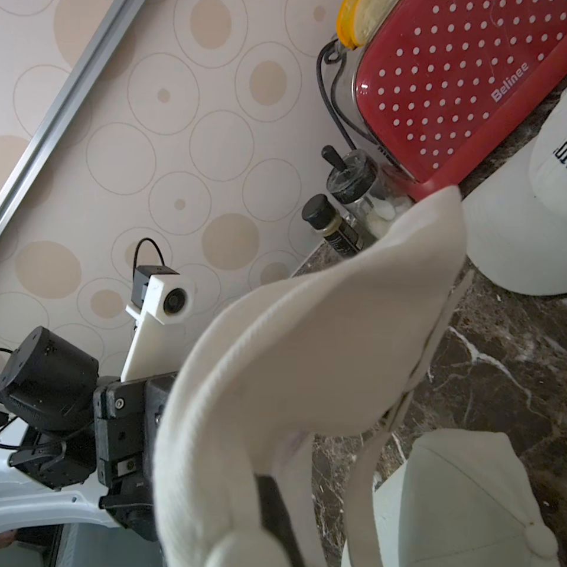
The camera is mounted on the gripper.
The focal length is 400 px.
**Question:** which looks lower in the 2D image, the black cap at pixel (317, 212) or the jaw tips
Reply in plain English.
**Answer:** The jaw tips are lower in the 2D image.

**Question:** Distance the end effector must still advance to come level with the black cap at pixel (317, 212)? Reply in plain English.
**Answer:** Measured along the approach axis, the fingertips are short of the black cap at pixel (317, 212) by 0.430 meters.

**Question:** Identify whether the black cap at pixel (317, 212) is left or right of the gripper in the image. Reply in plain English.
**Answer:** For alignment with the black cap at pixel (317, 212), the direction of travel is right.

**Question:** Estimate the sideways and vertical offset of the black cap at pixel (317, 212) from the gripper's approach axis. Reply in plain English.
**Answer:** In the gripper frame, pointing the fingers straight at the black cap at pixel (317, 212) calls for a shift of 0.098 meters right and 0.076 meters down.

